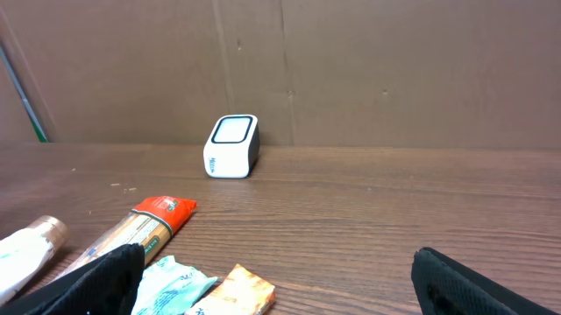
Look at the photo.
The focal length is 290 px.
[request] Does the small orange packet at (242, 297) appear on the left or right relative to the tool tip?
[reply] Left.
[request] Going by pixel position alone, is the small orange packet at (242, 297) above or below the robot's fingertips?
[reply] Below.
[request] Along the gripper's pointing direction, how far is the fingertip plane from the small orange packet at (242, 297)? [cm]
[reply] 11.8 cm.
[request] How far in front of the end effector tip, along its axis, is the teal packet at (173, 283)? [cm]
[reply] 13.8 cm.
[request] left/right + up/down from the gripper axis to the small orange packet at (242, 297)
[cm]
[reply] Left: 3.5 cm, then down: 16.3 cm.
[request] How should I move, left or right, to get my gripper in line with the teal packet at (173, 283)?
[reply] Left.
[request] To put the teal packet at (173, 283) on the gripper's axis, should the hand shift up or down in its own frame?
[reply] Down.
